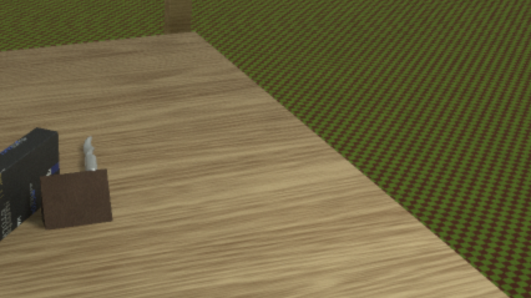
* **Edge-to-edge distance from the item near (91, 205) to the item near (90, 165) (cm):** 7 centimetres
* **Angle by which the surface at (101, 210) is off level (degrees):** 63 deg
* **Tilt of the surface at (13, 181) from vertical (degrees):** 0 deg
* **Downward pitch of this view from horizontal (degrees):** 25 deg
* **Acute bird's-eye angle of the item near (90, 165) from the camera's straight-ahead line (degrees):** 13 deg
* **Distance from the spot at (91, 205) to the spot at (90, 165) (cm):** 10 centimetres
